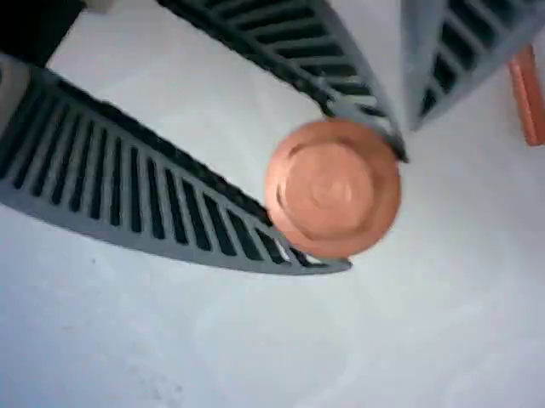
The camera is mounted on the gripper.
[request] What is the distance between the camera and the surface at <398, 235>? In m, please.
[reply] around 0.302 m
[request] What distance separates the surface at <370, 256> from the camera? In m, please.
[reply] around 0.299 m
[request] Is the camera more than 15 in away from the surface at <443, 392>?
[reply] no
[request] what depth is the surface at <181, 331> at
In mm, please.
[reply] around 291 mm
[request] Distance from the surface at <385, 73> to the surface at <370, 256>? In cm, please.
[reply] around 14.9 cm
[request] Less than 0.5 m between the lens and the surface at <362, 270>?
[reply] yes
